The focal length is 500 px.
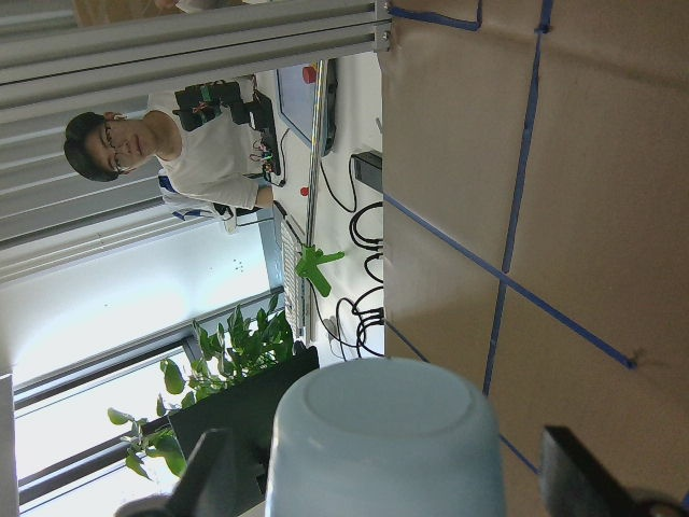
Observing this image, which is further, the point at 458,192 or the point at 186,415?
the point at 186,415

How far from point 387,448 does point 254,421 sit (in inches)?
39.69

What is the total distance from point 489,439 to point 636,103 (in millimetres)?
336

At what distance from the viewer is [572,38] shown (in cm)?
39.0

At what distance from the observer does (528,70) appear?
435mm

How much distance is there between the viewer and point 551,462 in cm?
13.5

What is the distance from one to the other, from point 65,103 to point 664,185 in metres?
0.49

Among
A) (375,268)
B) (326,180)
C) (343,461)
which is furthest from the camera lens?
(326,180)

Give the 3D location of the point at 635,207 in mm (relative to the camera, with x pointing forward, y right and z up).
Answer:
(389, 225, 40)

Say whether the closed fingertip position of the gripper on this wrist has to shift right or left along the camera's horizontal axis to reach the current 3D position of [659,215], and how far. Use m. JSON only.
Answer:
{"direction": "right", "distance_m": 0.223}

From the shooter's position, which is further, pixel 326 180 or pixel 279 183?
pixel 279 183

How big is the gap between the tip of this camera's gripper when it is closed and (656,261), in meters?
0.33

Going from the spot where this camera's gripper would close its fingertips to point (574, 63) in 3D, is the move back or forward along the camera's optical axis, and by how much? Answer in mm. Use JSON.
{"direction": "forward", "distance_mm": 235}

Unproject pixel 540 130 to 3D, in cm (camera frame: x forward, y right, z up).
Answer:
(44.5, 17.2, 11.3)

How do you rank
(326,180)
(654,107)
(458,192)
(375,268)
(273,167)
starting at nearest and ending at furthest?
(654,107), (458,192), (375,268), (326,180), (273,167)

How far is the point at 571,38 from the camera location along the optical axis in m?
0.39

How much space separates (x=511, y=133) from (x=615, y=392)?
0.864 feet

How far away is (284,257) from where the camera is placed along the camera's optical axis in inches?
55.61

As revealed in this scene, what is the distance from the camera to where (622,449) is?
19.06 inches

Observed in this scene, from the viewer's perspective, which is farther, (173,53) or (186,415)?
(186,415)

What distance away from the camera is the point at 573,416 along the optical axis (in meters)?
0.53

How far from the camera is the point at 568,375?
516 millimetres

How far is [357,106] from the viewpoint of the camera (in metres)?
0.85

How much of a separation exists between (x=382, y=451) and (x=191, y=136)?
1.53m

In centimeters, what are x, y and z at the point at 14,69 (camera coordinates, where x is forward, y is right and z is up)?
(40.8, -27.3, 15.5)

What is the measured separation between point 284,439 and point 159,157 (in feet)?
5.06

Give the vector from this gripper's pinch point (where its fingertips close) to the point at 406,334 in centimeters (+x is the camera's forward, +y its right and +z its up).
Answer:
(65.0, 8.5, -6.5)
